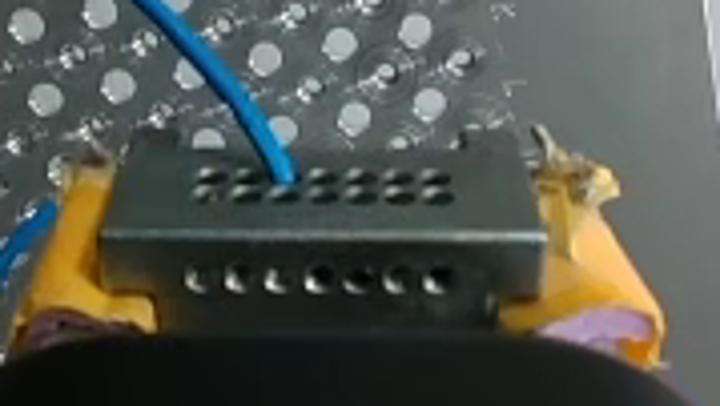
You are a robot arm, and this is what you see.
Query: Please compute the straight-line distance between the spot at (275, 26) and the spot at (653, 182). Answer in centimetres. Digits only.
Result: 10.8
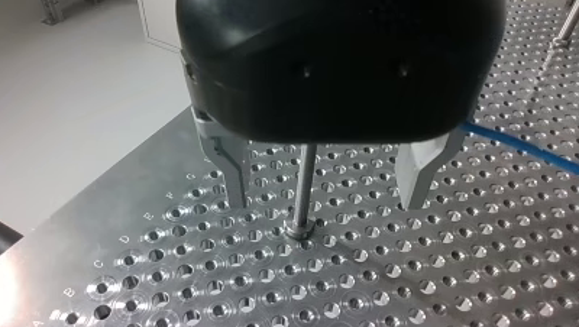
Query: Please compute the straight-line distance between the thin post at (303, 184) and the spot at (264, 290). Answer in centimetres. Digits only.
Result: 6.1
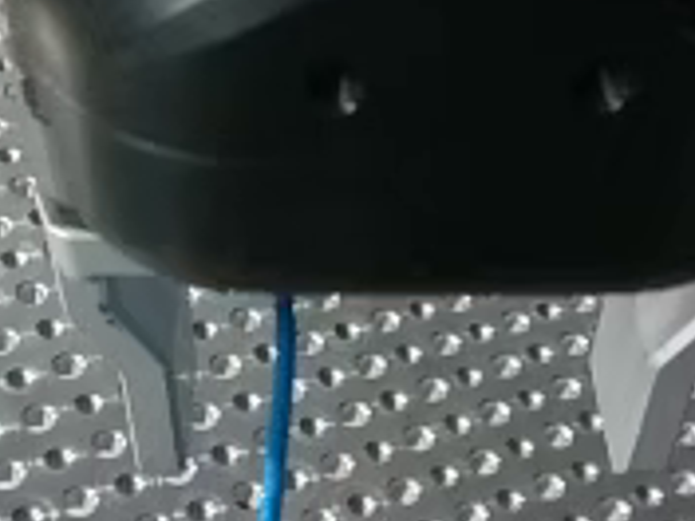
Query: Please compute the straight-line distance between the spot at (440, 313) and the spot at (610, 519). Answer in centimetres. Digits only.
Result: 8.3
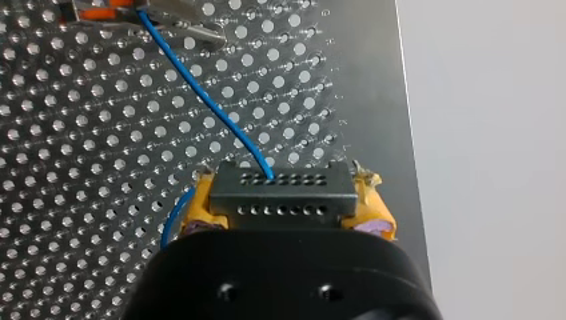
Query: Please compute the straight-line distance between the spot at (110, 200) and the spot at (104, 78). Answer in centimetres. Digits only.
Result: 10.1
